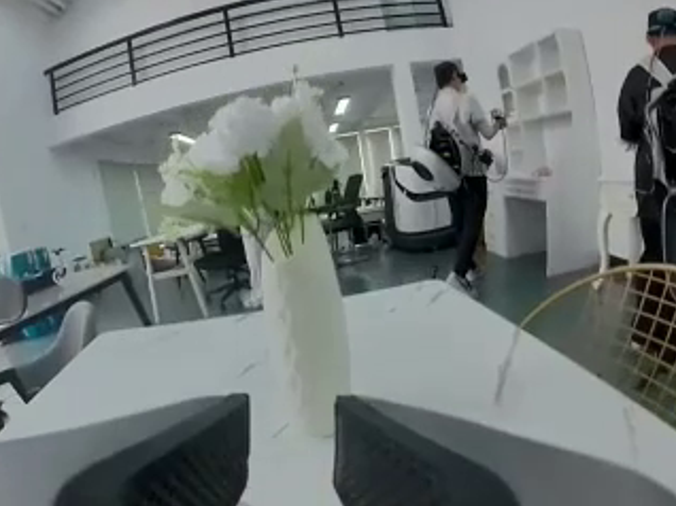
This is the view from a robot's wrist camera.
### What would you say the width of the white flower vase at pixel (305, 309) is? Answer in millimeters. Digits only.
68

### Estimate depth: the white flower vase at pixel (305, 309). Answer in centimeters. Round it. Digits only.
26

